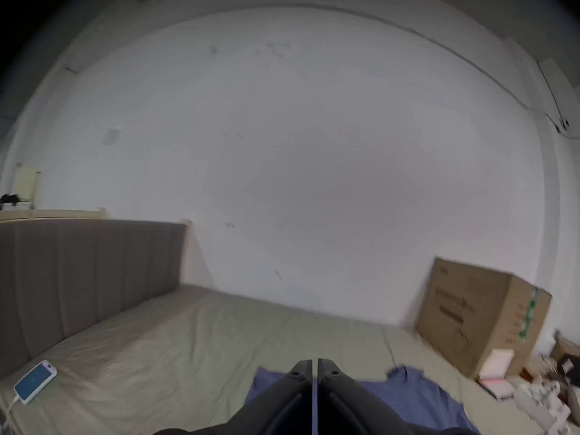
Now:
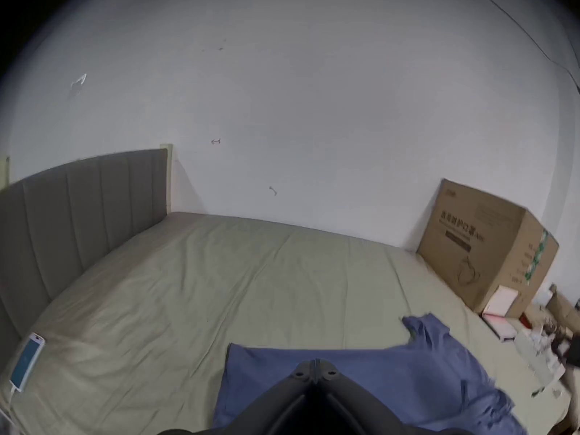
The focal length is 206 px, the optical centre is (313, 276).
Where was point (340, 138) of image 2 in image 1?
[339, 226]
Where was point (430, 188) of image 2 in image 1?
[423, 266]
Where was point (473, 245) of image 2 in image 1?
[465, 317]
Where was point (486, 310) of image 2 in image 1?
[482, 374]
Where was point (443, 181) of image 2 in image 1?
[436, 260]
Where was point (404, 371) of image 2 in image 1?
out of view
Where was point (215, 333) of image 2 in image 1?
[220, 402]
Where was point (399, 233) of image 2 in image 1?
[396, 313]
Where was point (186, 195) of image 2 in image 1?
[199, 270]
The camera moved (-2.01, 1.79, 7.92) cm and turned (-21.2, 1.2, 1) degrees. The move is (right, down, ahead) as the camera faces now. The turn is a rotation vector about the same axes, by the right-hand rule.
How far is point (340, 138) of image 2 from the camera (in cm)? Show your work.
In image 1: (339, 226)
Lens distortion: too large to triangulate
Depth ~ 86.8 cm
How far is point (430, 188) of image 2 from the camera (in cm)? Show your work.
In image 1: (423, 266)
Lens distortion: too large to triangulate
Depth ~ 102.8 cm
